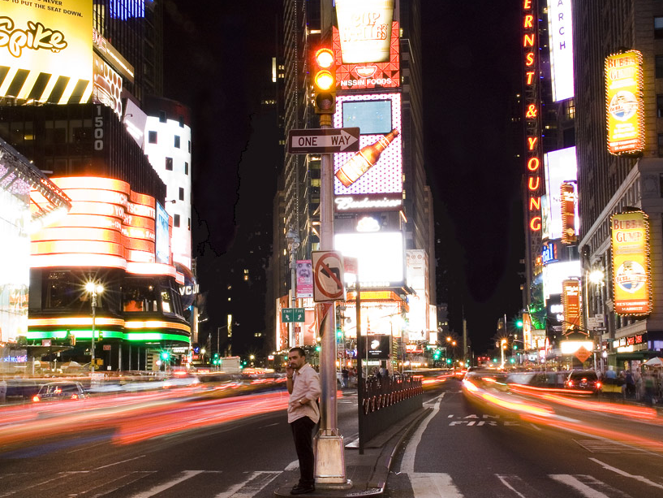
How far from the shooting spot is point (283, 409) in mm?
40989

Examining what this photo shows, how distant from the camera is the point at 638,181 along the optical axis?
67527 mm

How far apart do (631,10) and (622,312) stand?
24.7m

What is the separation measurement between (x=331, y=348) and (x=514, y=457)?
666 cm

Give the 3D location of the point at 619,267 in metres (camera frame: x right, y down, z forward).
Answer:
(21.34, 1.38, 64.79)

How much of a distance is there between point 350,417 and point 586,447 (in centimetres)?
1256

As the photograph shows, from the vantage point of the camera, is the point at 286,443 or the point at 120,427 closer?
the point at 286,443

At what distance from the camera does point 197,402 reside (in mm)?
51216

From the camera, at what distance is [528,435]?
79.1ft

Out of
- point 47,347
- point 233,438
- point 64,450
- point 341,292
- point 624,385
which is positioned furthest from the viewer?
point 47,347

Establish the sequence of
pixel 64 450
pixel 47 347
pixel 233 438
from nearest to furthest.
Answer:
1. pixel 64 450
2. pixel 233 438
3. pixel 47 347

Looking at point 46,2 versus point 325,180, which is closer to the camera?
point 325,180

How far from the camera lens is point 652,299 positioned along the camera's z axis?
66.3m

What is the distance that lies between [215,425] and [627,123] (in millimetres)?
46935

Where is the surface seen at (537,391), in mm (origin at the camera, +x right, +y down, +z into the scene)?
(15868, 10931, 67480)

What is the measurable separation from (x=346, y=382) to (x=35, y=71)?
37.4 m

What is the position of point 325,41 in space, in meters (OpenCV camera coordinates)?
(-0.12, -3.72, 15.70)

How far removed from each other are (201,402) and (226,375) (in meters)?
25.4

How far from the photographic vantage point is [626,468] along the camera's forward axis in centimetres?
1582

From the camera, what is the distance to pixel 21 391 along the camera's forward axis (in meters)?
43.8

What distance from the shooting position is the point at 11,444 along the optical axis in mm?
21998

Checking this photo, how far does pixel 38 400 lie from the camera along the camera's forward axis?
4035 centimetres

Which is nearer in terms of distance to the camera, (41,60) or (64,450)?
(64,450)
